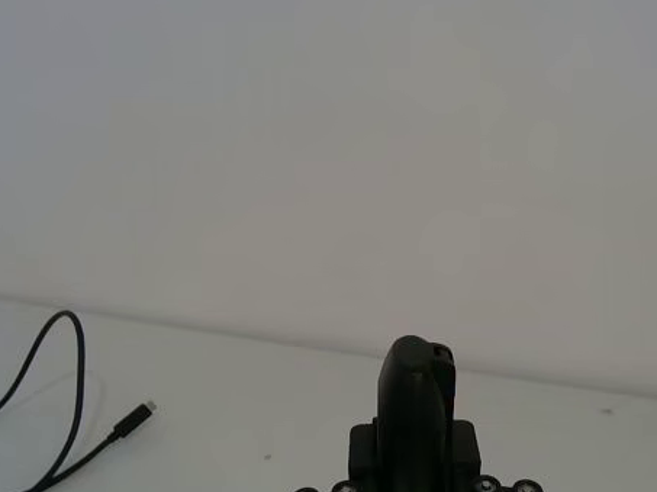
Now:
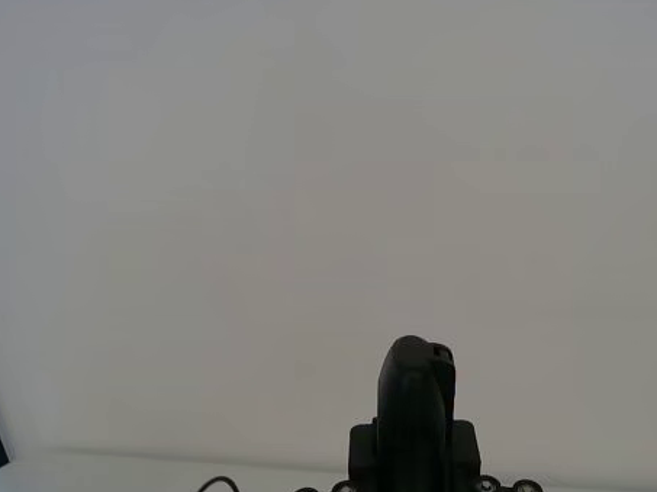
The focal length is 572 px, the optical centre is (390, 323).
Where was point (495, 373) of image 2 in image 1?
[419, 248]
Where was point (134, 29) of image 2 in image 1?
out of view
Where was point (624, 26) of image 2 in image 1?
out of view
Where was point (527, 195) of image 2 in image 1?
[479, 54]
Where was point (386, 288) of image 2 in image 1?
[318, 140]
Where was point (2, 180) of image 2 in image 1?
out of view
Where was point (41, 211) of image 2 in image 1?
out of view
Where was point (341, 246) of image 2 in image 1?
[274, 85]
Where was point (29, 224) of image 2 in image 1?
out of view
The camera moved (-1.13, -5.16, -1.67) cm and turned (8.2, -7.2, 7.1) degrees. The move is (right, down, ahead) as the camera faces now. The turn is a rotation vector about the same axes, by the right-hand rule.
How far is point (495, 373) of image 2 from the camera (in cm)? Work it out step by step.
Match in image 1: (419, 248)
Lens distortion: small
With the camera's turn undone = (419, 248) rotated by (-8.2, 7.2, -7.1) degrees = (487, 322)
Disparity in y = 322 - 373 = -51 px
Pixels from centre = 322 - 323 = -1 px
Depth = (focal length · move down - pixels from centre · move ahead) / disparity = (572 · (-5.16) - (-1) · (-1.67)) / (-51) = (-2951.52 - 1.67) / (-51) = -2953.19 / (-51) = 57.9 cm
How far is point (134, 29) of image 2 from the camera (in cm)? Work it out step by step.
Match in image 1: out of view, so can't triangulate
Estimated depth ≈ 53.8 cm
